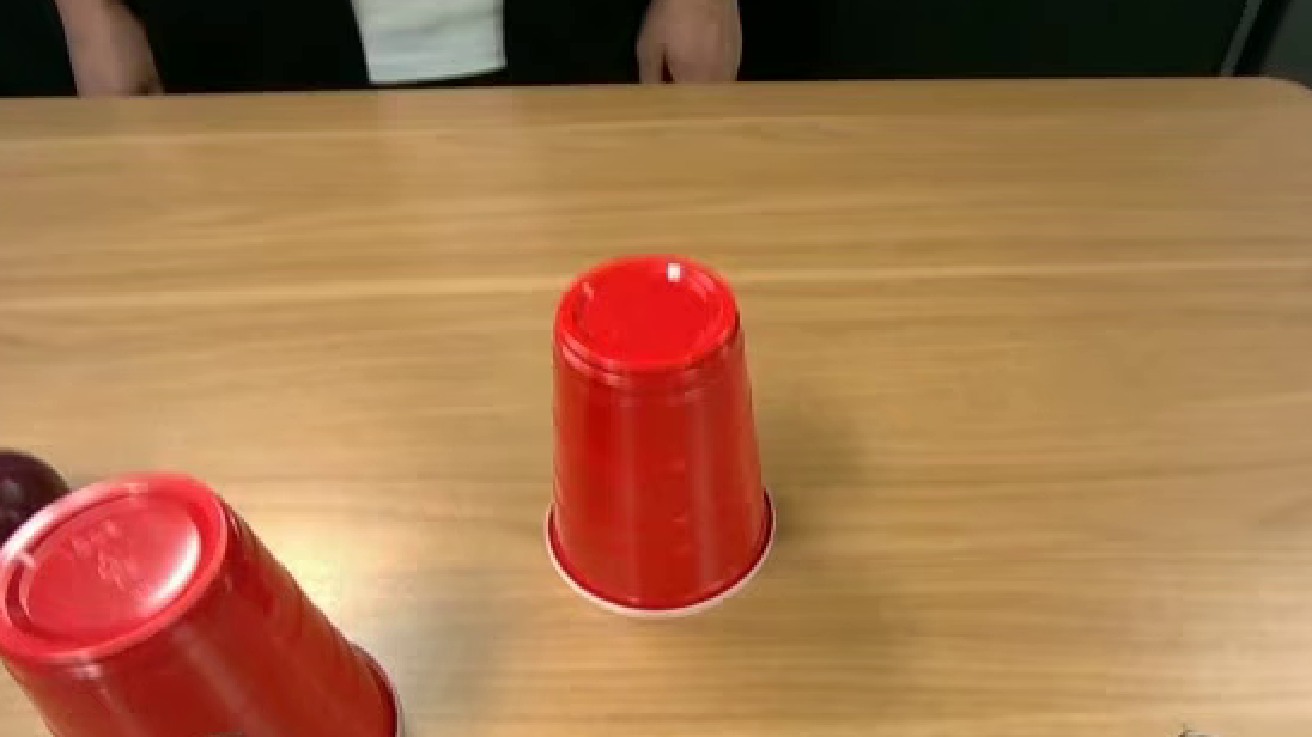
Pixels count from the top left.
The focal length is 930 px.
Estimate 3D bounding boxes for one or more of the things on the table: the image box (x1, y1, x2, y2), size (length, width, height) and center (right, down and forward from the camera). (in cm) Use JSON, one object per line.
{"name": "red plastic cup", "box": [546, 258, 773, 615], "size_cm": [7.4, 7.3, 11.5], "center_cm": [0.2, 3.4, 34.5]}

